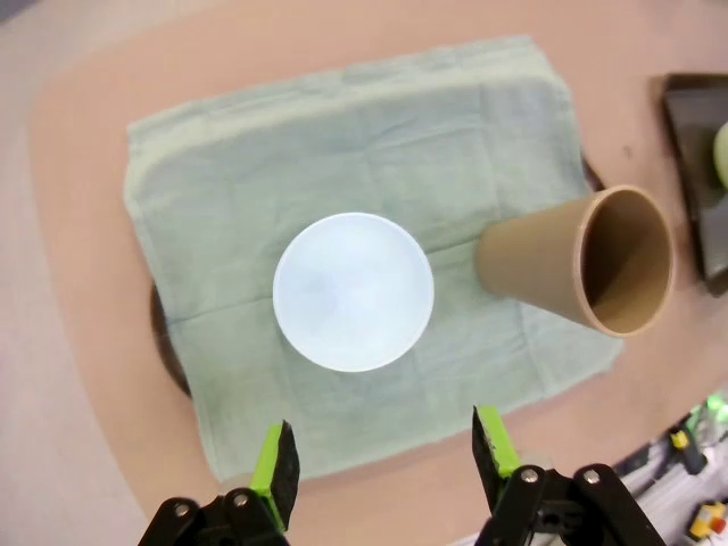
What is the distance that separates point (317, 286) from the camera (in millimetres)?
309

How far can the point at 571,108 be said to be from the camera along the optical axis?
1.154 feet

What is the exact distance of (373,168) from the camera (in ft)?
1.076

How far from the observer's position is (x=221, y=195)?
11.84 inches

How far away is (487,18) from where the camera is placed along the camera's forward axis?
35.4 cm

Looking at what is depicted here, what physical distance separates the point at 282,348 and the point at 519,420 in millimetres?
248

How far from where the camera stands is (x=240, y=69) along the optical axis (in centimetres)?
30.7

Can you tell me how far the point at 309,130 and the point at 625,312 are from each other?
10.45 inches

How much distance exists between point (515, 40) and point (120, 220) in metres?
0.419

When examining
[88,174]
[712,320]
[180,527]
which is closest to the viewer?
[180,527]

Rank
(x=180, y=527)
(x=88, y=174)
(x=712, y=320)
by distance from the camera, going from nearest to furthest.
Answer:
(x=180, y=527)
(x=88, y=174)
(x=712, y=320)

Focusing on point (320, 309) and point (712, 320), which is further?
point (712, 320)

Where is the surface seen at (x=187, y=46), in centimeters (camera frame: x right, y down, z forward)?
(-14.8, -20.2, 29.3)

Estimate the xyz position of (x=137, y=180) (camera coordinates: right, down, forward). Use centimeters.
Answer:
(-17.4, -7.9, 28.5)

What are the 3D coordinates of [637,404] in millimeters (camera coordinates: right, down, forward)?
(357, 157, 429)

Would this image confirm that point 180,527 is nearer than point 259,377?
Yes

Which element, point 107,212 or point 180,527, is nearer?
point 180,527

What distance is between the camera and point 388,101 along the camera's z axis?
0.323m

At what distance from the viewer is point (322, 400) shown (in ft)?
1.102

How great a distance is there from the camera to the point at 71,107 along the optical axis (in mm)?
274

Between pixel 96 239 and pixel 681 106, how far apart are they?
2.212 ft

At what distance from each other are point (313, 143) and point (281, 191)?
0.152 ft

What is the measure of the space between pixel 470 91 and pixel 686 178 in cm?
32.5
